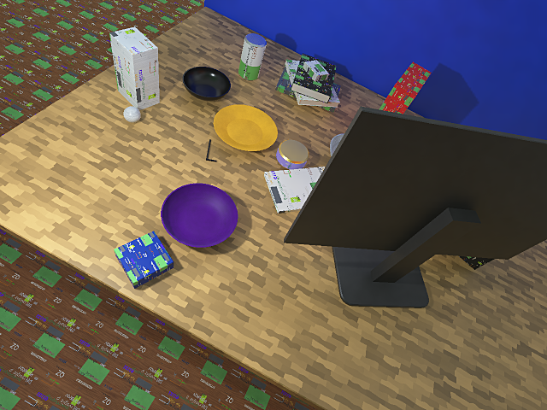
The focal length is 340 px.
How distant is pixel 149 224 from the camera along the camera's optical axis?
0.712 m

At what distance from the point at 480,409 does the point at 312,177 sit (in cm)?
61.3

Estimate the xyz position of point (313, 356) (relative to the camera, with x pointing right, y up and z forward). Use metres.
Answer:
(0.076, -0.291, 0.645)

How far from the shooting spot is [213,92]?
3.241ft

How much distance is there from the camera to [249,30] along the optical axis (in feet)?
4.049

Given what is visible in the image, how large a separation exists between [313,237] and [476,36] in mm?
833

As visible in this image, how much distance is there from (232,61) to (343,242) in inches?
29.91

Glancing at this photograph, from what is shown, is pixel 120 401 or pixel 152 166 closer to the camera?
pixel 152 166

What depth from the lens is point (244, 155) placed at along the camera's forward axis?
887mm

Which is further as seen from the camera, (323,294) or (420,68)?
(420,68)

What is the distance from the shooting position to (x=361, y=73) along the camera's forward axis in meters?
1.194

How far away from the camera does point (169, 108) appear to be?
915 millimetres

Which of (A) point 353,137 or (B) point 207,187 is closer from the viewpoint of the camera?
(A) point 353,137

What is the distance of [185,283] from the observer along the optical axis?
66.2cm

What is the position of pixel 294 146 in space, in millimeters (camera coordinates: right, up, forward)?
(56, 157, 902)

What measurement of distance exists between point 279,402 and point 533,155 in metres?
1.148

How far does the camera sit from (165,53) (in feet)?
3.411
